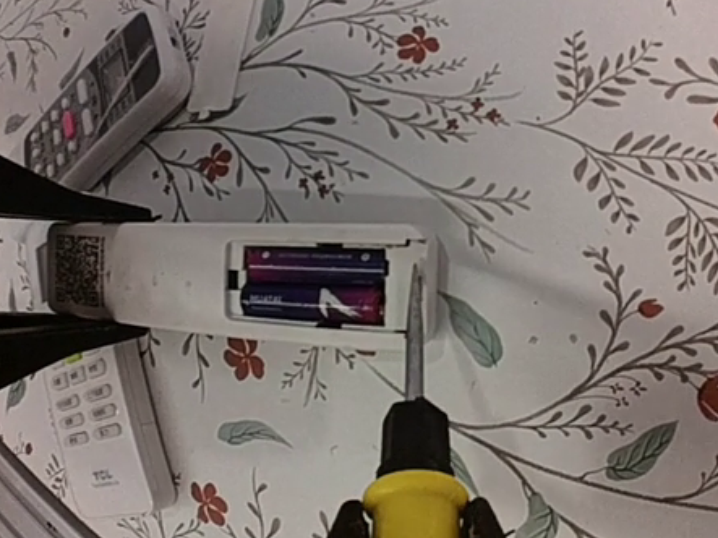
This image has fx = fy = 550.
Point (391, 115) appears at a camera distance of 17.5 centimeters.
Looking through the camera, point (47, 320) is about 17.5 centimeters away.
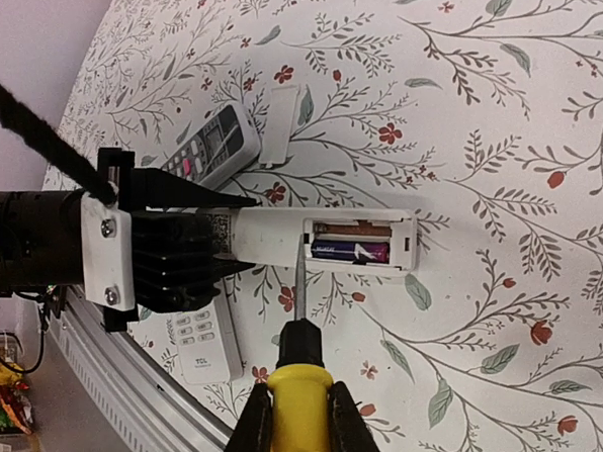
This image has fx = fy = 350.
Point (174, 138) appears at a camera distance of 31.5 centimeters.
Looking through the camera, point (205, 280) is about 11.4 centimeters away.
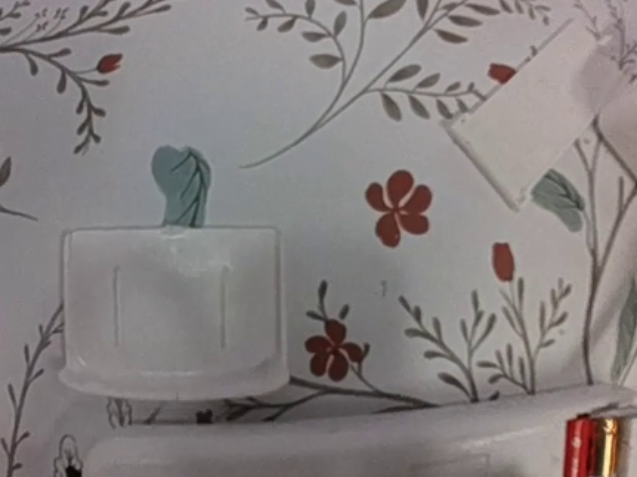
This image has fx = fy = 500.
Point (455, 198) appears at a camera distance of 11.7 centimeters.
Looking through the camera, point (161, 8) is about 11.2 centimeters away.
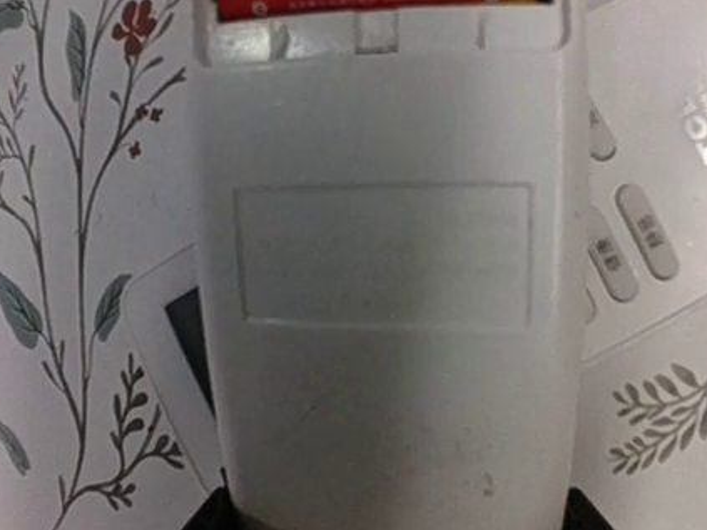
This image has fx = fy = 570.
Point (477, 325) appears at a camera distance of 7.2 centimeters.
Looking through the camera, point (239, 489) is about 8.5 centimeters away.
